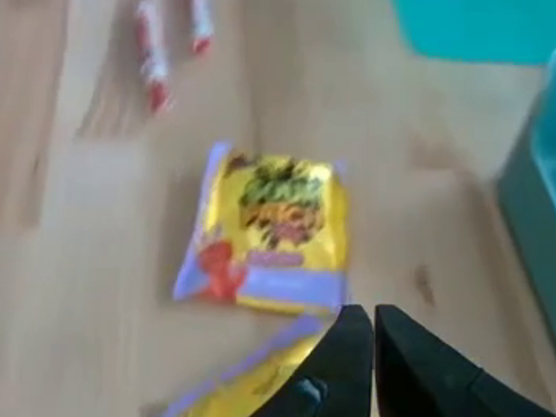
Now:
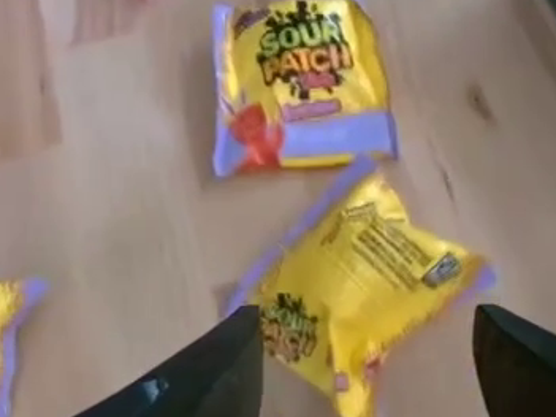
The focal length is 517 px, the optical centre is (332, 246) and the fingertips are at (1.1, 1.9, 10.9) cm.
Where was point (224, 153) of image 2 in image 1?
[187, 277]
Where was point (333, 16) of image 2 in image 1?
[316, 181]
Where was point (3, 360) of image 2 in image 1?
out of view
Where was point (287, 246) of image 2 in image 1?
[222, 382]
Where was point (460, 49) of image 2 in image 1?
[418, 234]
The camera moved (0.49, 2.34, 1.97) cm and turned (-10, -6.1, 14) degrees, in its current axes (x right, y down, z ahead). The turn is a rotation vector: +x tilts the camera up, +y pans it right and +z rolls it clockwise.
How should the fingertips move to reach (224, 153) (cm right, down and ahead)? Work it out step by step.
Match in image 1: (187, 277)
Lens distortion: small
Without the rotation = (187, 277) rotated by (10, 6.1, -14) degrees = (245, 214)
Disparity in y = 214 - 153 = 61 px
Pixels from centre = 214 - 246 = -32 px
Depth = (focal length × move down - pixels from centre × move ahead) / disparity = (517 × 2.34 - (-32) × 1.97) / 61 = (1209.78 - (-63.04)) / 61 = 1272.82 / 61 = 20.9 cm
Right of the camera = (x - centre x) × depth / focal length = (224 - 332) × 20.9 / 517 = -4.4 cm
Down from the camera = (y - centre y) × depth / focal length = (153 - 246) × 20.9 / 517 = -3.8 cm
From the fingertips = (right, down, depth) - fingertips = (-4.4, -3.8, 20.9) - (1.1, 1.9, 10.9) = (-5.5, -5.7, 10.0) cm
Between the fingers? no
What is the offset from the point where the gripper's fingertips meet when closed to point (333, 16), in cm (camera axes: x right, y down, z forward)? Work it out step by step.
Match in image 1: (316, 181)
Lens distortion: small
Without the rotation = (316, 181) rotated by (10, 6.1, -14) degrees = (344, 86)
Disparity in y = 86 - 16 = 70 px
Pixels from centre = 86 - 246 = -160 px
Depth = (focal length × move down - pixels from centre × move ahead) / disparity = (517 × 2.34 - (-160) × 1.97) / 70 = (1209.78 - (-315.2)) / 70 = 1524.98 / 70 = 21.8 cm
Right of the camera = (x - centre x) × depth / focal length = (333 - 332) × 21.8 / 517 = 0.0 cm
Down from the camera = (y - centre y) × depth / focal length = (16 - 246) × 21.8 / 517 = -9.7 cm
From the fingertips = (right, down, depth) - fingertips = (0.0, -9.7, 21.8) - (1.1, 1.9, 10.9) = (-1.1, -11.6, 10.9) cm
Between the fingers? no
